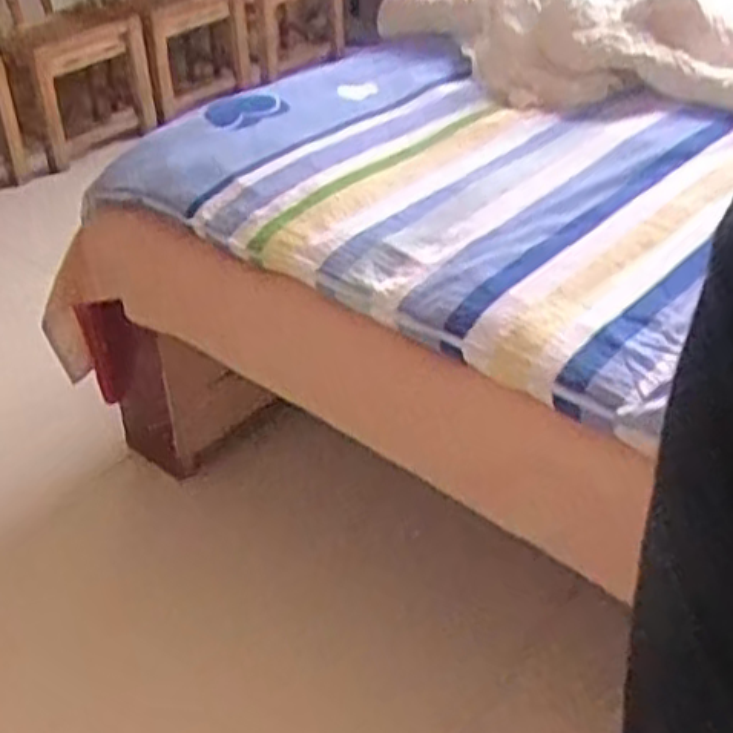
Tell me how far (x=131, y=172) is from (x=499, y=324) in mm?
756

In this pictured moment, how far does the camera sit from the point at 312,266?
1.280 metres

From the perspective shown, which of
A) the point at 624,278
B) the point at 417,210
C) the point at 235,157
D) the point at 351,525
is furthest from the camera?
the point at 351,525

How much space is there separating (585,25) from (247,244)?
789 mm

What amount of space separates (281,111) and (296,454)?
660 mm

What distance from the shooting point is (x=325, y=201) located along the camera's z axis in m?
1.396

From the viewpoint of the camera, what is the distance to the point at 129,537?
6.141 ft

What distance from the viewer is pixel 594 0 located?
174.0 cm

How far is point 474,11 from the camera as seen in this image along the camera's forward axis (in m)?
1.785

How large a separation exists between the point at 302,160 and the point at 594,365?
2.258 ft

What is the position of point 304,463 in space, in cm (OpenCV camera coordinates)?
(-12.4, 19.4, 190.7)

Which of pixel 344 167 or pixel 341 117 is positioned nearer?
pixel 344 167

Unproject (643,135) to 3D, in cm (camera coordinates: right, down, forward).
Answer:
(42.7, -35.6, 151.6)

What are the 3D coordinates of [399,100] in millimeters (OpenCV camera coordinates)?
(59, -478, 1746)

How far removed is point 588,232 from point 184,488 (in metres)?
0.969

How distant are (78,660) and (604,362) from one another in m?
1.271

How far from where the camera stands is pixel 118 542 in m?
1.862

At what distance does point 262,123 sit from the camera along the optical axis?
1.641m

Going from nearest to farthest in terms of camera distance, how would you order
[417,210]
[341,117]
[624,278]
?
[624,278]
[417,210]
[341,117]

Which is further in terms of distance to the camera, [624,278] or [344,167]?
[344,167]

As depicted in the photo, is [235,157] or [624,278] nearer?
[624,278]

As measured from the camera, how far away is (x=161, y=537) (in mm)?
1892

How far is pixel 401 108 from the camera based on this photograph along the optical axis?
1.732m
